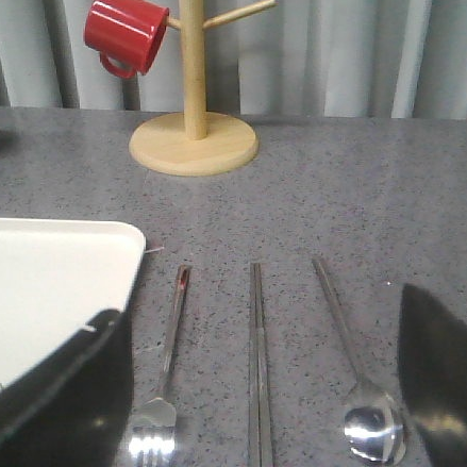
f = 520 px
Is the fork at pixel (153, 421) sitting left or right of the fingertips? Looks like left.
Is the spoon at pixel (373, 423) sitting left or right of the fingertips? Looks like right.
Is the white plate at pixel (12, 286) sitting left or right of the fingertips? Looks like left.
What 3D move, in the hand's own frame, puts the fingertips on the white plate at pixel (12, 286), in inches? Go 7.6 inches left, 5.2 inches down and 10.0 inches forward.
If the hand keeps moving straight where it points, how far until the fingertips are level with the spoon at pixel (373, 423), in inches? The spoon at pixel (373, 423) is 6.0 inches ahead.
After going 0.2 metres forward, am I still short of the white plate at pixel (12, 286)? Yes
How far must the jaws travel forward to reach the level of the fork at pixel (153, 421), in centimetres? The fork at pixel (153, 421) is 14.4 centimetres ahead.
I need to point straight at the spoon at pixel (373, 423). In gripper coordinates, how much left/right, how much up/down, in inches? To center the spoon at pixel (373, 423) on the tool axis, the gripper moves 2.6 inches right and 6.5 inches down.
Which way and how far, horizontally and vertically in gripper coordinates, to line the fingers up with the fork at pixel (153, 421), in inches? The in-plane displacement from the gripper axis to the fork at pixel (153, 421) amounts to 2.6 inches left and 6.2 inches down.
